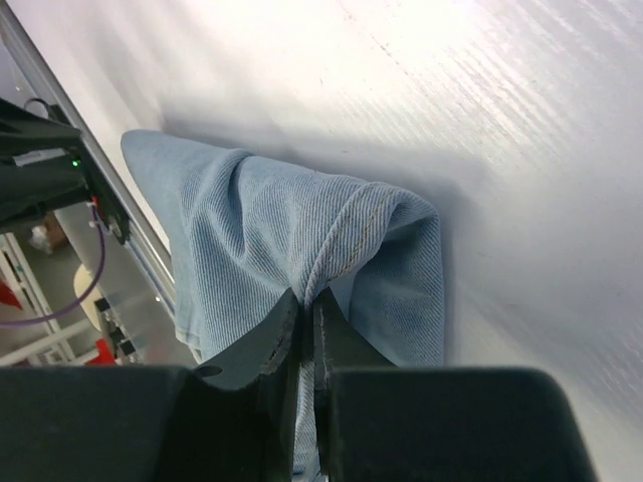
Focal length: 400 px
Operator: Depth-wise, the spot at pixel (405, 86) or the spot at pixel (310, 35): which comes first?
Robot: the spot at pixel (405, 86)
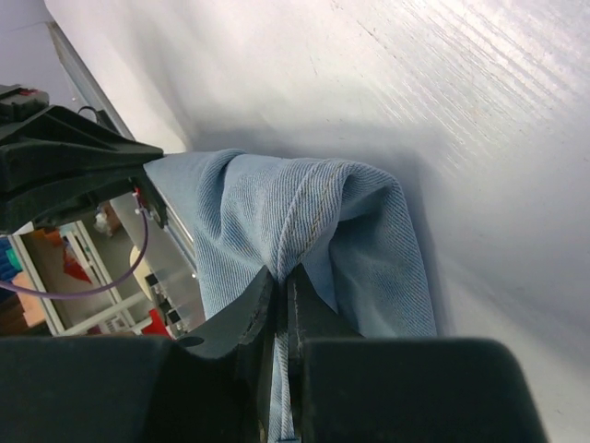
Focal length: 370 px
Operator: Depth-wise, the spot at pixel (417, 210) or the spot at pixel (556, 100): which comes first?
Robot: the spot at pixel (556, 100)
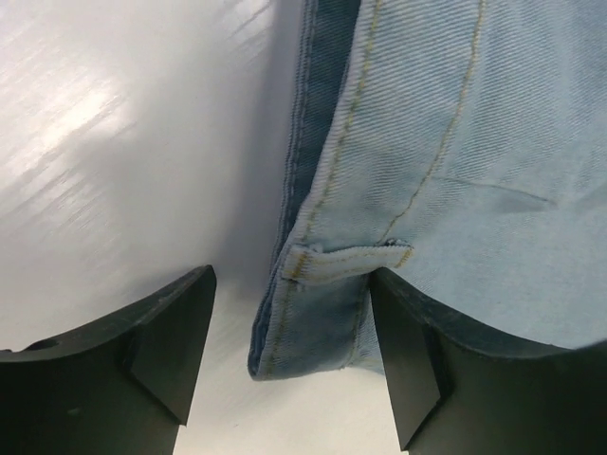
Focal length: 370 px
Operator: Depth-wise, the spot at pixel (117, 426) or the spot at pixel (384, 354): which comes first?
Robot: the spot at pixel (117, 426)
